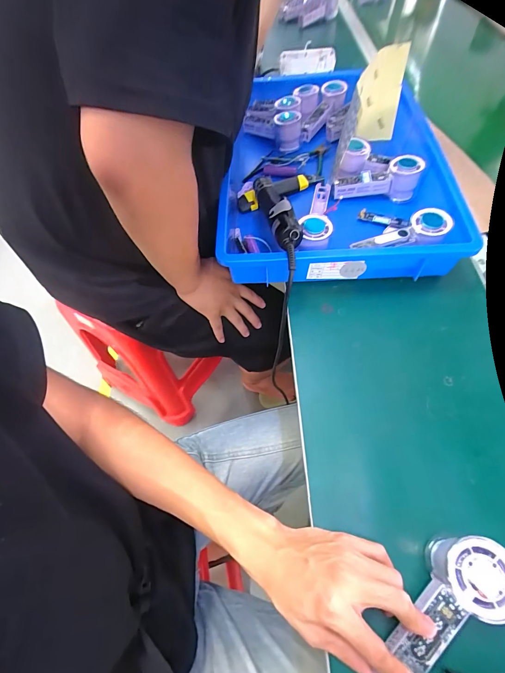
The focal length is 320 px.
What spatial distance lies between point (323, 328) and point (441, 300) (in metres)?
0.182

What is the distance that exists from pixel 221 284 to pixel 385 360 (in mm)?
312

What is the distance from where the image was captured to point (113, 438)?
0.341 metres

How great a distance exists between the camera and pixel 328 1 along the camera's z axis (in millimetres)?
1077

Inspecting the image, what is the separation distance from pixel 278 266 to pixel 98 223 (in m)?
0.250

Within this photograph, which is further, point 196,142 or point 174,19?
point 196,142

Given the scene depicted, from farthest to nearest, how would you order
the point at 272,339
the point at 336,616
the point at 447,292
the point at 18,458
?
the point at 272,339 → the point at 447,292 → the point at 336,616 → the point at 18,458

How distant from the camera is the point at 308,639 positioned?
27.7 centimetres

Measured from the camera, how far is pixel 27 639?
17.2 cm

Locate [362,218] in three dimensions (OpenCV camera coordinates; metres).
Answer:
(0.193, -0.207, 0.560)

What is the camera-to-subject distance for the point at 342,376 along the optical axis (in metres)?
0.437

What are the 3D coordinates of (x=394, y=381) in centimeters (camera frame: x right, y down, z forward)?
(18.8, 6.0, 42.2)

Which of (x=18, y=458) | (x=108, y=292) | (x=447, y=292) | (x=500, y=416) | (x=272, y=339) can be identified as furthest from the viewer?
(x=272, y=339)

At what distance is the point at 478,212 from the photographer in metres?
0.565

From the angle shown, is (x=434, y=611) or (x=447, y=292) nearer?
(x=434, y=611)

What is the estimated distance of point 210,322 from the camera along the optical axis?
1.961 ft

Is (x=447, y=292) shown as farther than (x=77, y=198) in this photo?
Yes

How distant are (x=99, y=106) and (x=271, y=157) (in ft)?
1.556

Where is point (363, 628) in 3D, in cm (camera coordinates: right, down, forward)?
(8.6, 22.8, 24.9)

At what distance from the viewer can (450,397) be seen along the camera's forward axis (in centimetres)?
40.5

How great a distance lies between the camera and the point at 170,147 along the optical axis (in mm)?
273

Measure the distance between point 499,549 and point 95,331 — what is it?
34.59 inches

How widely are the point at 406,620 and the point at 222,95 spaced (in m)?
0.452
